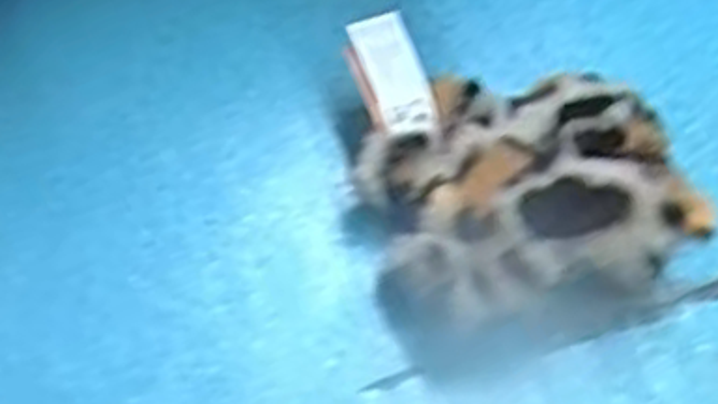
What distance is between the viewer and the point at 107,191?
1.369ft

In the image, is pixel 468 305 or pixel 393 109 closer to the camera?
pixel 468 305

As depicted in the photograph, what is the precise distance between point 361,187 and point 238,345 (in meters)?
0.07

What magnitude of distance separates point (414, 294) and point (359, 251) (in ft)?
0.12

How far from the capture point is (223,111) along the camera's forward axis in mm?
440

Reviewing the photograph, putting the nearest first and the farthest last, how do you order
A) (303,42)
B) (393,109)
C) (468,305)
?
1. (468,305)
2. (393,109)
3. (303,42)

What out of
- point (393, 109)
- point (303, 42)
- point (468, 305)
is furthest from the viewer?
point (303, 42)

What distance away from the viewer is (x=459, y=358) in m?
0.38

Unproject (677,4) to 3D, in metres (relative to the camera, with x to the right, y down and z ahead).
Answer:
(0.128, -0.079, 0.487)

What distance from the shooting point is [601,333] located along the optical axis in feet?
1.29

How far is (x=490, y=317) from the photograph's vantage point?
0.38 m

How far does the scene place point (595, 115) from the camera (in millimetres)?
410

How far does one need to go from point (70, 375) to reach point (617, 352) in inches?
6.85

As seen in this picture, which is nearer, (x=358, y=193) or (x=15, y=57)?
(x=358, y=193)

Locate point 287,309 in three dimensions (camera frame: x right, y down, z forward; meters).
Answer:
(-0.023, 0.035, 0.394)

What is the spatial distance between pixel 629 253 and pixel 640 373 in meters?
0.04

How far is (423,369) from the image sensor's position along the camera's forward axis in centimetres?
38.3

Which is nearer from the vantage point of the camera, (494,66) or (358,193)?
(358,193)

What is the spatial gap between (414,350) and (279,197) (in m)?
0.07

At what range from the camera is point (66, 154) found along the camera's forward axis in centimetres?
42.3

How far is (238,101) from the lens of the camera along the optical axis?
44.3cm

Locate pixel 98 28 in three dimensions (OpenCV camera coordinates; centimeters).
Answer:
(-9.7, -6.4, 45.8)

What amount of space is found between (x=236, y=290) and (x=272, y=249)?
0.02 meters
